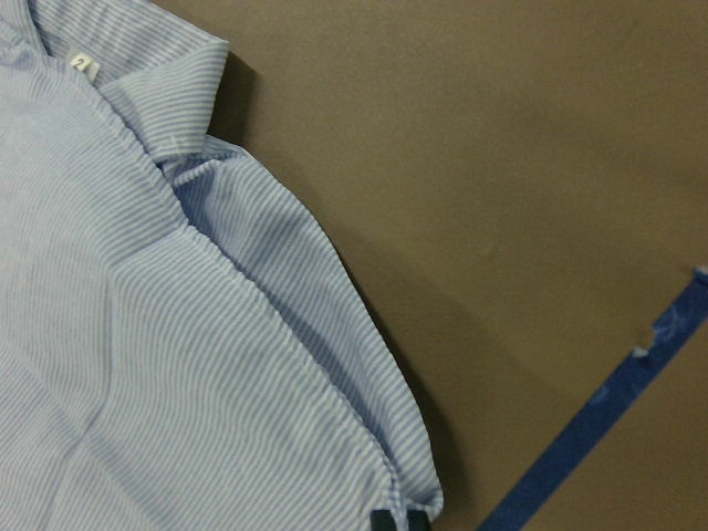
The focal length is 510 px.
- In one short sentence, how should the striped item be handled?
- Grasp the fabric gently by an edge and avoid pulling hard enough to stretch or tear it.
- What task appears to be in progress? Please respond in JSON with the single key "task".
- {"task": "handling or folding a shirt"}
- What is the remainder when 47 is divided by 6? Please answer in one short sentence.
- The remainder is 5.
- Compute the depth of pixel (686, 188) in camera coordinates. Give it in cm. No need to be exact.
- ~16 centimeters
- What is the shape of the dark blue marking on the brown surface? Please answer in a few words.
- A long, straight strip
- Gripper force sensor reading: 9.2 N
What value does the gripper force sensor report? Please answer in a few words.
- 9.2 N
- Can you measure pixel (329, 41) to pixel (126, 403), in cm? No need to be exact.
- ~16 centimeters
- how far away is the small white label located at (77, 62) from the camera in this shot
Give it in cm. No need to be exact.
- ~25 centimeters
